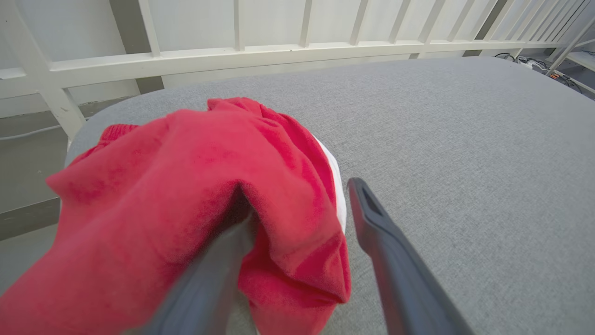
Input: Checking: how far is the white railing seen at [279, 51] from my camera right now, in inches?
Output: I'd say 24.0 inches.
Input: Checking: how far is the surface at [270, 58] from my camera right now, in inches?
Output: I'd say 24.3 inches.
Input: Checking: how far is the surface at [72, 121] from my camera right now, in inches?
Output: I'd say 18.7 inches.
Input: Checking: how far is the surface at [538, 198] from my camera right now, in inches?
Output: I'd say 8.6 inches.
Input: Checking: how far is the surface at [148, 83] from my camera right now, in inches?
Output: I'd say 23.7 inches.
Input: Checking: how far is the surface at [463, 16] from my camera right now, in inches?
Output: I'd say 34.4 inches.
